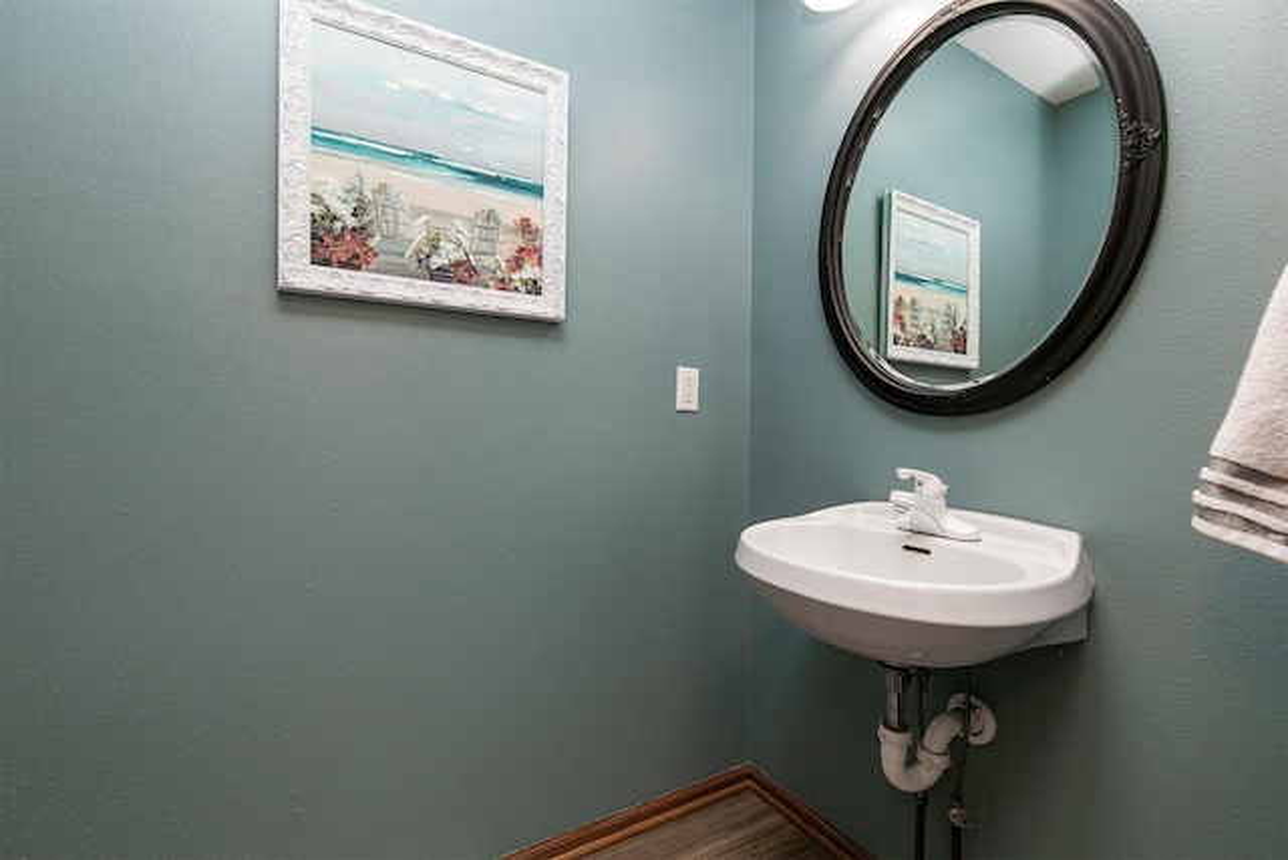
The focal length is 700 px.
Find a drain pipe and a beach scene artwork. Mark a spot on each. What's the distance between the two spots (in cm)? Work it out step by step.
Drain pipe: at (930, 740), depth ≈ 109.4 cm
Beach scene artwork: at (423, 168), depth ≈ 117.1 cm
Difference in the image plane ≈ 122.7 cm
Depth difference = 117.1 - 109.4 = 7.7 cm
Straight-line distance = √(difference in the image plane² + depth difference²) = √(122.7² + 7.7²) = 122.9 cm
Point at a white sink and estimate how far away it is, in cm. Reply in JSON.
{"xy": [920, 583], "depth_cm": 95.5}
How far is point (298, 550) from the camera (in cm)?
111.0
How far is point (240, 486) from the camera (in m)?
1.071
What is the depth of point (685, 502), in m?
1.462
